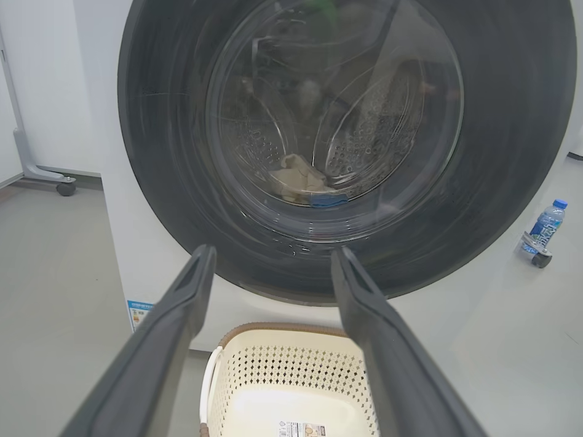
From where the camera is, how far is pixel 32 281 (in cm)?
69.1

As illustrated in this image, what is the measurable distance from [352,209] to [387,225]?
0.203 ft

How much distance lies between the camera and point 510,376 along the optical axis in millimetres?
658

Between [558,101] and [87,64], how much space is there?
498 mm

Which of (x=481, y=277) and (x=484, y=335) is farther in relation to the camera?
(x=484, y=335)

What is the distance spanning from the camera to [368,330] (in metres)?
0.08

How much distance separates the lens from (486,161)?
34.9 cm

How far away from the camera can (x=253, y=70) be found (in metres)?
0.36

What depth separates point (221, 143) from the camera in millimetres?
386

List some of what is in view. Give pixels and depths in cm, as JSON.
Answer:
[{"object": "shut door", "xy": [494, 151], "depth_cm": 34.2}]

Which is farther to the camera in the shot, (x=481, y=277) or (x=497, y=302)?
(x=497, y=302)

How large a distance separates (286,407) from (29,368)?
0.48 m

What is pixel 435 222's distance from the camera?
1.284ft

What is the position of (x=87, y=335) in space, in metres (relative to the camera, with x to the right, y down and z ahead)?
(-0.419, 0.243, 0.592)

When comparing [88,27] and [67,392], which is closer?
[88,27]

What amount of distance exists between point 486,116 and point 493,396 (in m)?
0.57

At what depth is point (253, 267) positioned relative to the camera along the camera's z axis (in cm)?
41.9

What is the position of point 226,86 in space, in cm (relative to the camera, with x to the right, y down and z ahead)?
(-7.9, -16.0, 35.5)
